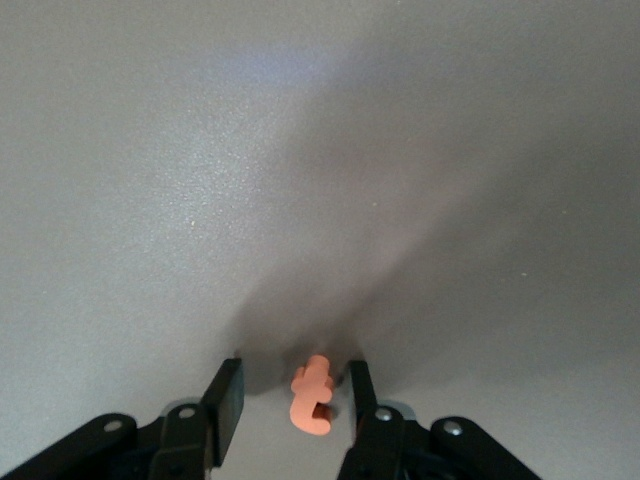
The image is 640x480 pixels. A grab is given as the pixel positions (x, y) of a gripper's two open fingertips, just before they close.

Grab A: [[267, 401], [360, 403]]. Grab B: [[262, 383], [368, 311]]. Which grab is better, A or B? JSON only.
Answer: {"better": "A", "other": "slips"}

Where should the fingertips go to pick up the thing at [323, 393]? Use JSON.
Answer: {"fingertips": [[265, 386], [361, 395]]}

